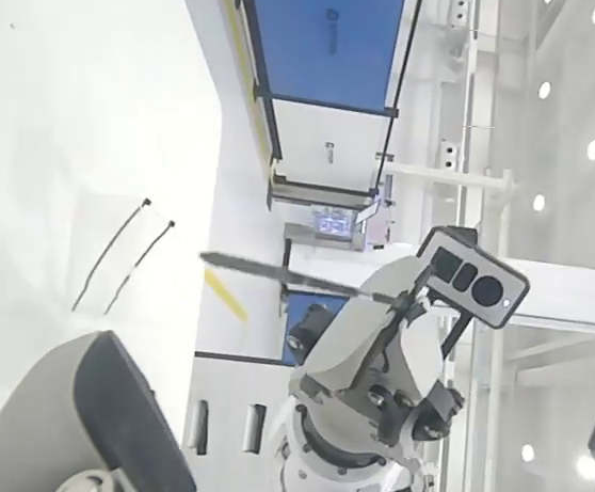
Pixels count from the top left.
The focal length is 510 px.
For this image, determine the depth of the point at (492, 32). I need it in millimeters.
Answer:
4957mm
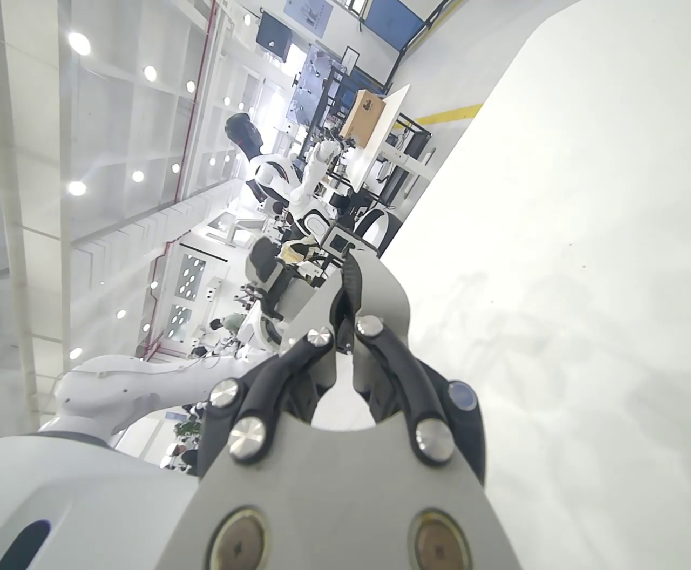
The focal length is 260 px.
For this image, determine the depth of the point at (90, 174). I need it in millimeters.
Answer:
3312mm
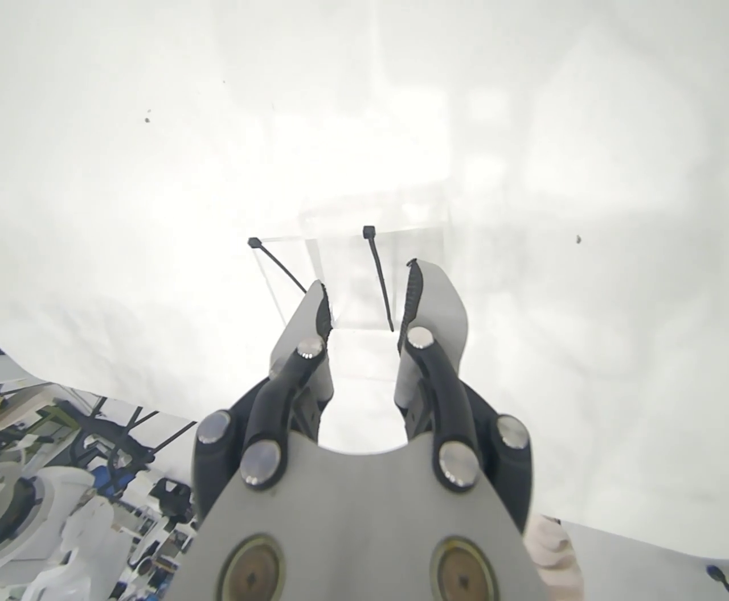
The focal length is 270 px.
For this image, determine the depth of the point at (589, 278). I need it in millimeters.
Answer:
134mm
